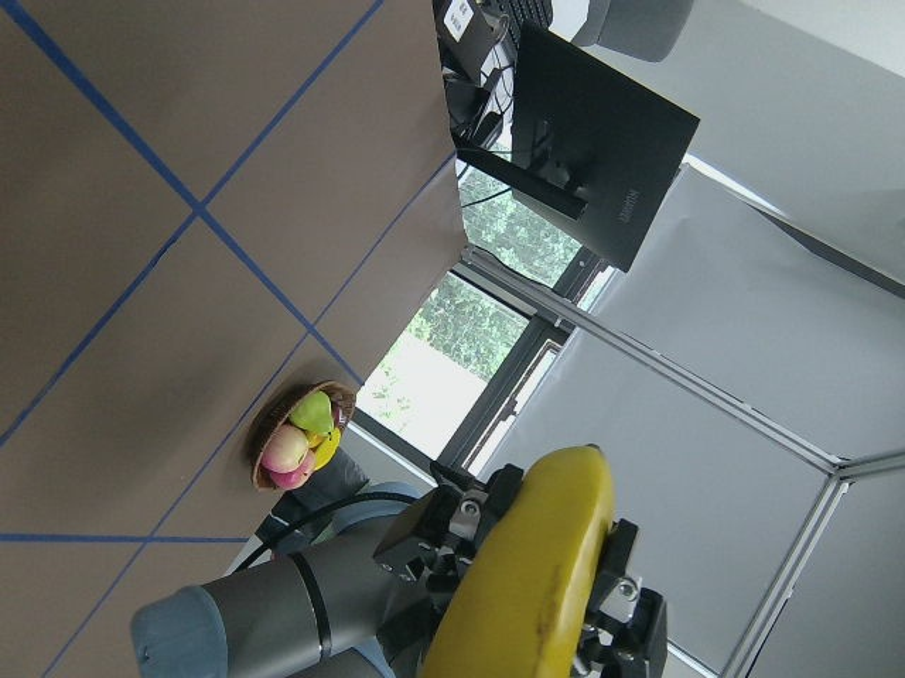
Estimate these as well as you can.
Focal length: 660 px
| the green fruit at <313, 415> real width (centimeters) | 7.2 |
